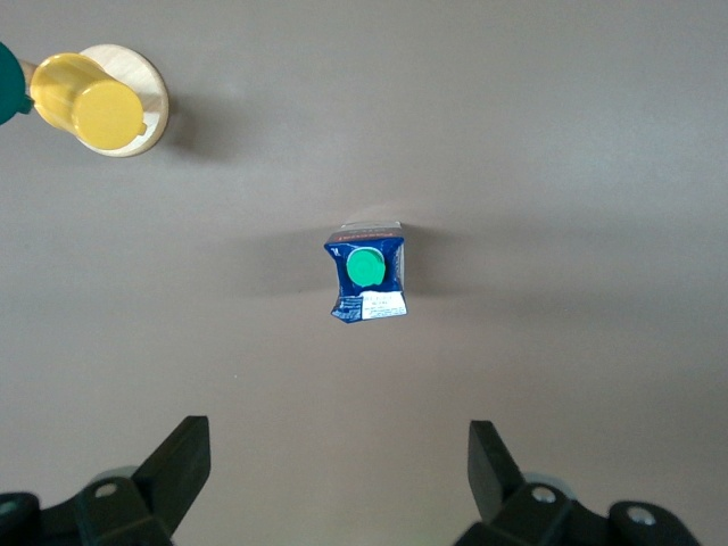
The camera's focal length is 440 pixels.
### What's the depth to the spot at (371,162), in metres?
0.557 metres

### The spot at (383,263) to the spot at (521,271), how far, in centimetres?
27.4 centimetres

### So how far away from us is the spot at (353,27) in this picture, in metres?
0.526 metres

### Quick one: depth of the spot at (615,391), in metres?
0.608 metres

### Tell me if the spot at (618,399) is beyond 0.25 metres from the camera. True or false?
true

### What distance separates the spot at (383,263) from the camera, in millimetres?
379 millimetres

